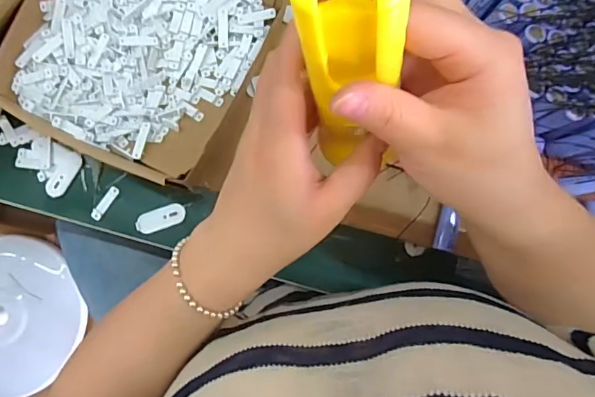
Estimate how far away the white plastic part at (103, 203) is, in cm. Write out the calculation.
Opposite edges: (117, 187), (93, 219)
Physical size ≈ 4.1 cm
Size in pixels = √((117 − 93)² + (219 − 187)²) = 40 px
Focal length ≈ 460 px
Distance from the camera = focal length × physical size ÷ size in pixels = 460 × 4.1 ÷ 40 = 47.1 cm
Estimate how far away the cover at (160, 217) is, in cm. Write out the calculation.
Opposite edges: (135, 227), (185, 210)
Physical size ≈ 5.4 cm
Size in pixels = √((185 − 135)² + (227 − 210)²) = 53 px
Distance from the camera = focal length × physical size ÷ size in pixels = 460 × 5.4 ÷ 53 = 46.9 cm
